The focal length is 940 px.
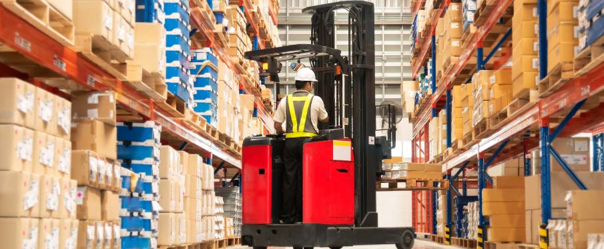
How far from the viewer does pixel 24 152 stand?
5474mm

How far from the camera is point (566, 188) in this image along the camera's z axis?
9.04 m

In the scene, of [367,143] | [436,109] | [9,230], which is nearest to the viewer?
[9,230]

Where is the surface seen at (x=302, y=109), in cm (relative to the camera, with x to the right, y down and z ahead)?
(0, -16, 1000)

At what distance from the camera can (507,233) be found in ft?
37.3

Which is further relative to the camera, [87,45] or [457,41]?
[457,41]

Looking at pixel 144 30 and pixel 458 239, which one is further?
pixel 458 239

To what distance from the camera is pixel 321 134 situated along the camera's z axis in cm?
1000

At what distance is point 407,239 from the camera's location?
10.8 m

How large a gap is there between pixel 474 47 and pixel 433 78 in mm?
4940

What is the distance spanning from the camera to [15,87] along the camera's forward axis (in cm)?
537

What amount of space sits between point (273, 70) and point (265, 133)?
38.9ft

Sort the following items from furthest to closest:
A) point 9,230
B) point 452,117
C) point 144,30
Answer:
point 452,117 → point 144,30 → point 9,230

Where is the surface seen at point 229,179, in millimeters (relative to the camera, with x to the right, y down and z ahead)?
(-1734, 1325, 22679)

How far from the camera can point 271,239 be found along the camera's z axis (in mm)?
10103

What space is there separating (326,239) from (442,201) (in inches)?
304

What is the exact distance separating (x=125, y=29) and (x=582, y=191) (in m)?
3.90

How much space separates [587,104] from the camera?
28.2ft

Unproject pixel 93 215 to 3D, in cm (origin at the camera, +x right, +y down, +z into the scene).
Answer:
(-149, 65, 684)

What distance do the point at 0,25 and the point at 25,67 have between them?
1.52m

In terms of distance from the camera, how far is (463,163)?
15285mm

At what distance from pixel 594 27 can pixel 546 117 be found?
182cm

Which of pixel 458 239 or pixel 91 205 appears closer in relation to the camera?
pixel 91 205
